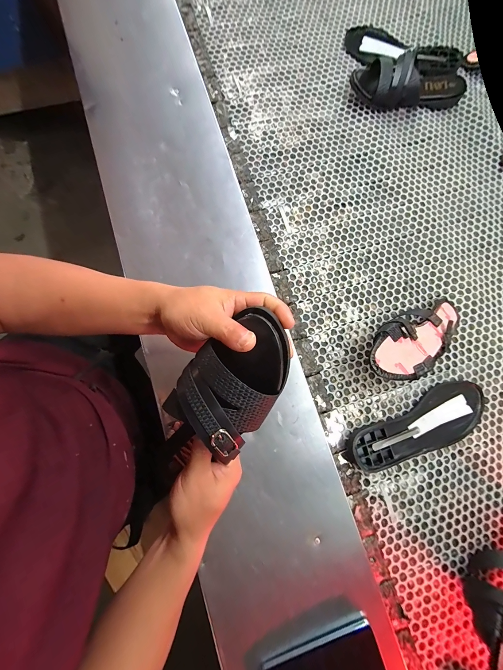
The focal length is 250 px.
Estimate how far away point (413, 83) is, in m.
0.48
